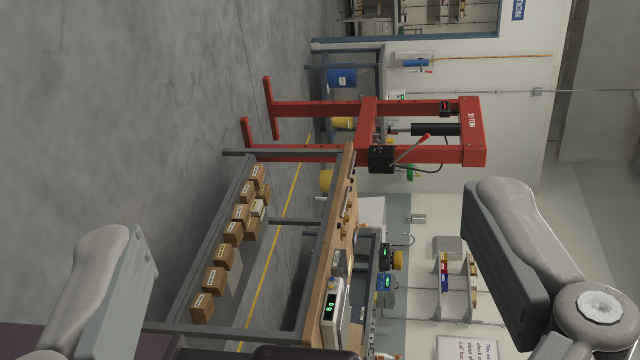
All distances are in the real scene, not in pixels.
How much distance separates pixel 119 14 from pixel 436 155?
2.257 metres

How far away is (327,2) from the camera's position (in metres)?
7.133

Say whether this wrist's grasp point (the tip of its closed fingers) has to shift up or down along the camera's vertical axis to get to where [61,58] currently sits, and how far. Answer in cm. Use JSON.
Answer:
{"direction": "up", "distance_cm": 45.1}

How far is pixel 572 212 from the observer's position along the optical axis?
21.607 feet

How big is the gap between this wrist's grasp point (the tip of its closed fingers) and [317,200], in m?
6.555

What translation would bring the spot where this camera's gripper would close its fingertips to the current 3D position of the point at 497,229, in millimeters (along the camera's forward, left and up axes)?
(-18, -37, 1)

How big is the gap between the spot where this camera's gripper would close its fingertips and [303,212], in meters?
5.786

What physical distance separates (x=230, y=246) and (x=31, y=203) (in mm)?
1180

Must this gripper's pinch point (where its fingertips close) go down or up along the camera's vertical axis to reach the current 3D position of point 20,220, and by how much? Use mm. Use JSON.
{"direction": "down", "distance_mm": 123}

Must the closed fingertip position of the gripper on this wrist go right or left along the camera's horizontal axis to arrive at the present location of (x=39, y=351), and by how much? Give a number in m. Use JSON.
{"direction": "left", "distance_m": 0.044}

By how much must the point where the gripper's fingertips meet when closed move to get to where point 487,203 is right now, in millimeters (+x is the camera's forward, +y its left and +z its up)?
(-12, -37, 5)

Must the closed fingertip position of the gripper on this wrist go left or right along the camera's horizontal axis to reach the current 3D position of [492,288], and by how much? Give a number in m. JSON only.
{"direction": "right", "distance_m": 0.037}

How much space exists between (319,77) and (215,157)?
128.24 inches

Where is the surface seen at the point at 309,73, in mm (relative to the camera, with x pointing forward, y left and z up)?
(6085, 121, 1223)

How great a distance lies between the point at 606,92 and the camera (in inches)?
263.86

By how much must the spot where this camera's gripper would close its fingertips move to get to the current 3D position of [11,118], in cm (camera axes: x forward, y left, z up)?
(157.4, 98.3, 20.7)

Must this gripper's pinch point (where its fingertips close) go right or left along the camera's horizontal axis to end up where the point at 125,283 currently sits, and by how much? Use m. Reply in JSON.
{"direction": "left", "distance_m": 0.035}

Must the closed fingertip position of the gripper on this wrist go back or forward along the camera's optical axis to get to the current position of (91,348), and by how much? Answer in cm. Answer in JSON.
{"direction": "back", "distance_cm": 3.1}

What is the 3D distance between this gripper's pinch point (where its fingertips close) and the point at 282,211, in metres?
4.905

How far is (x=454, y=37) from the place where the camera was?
19.057 feet
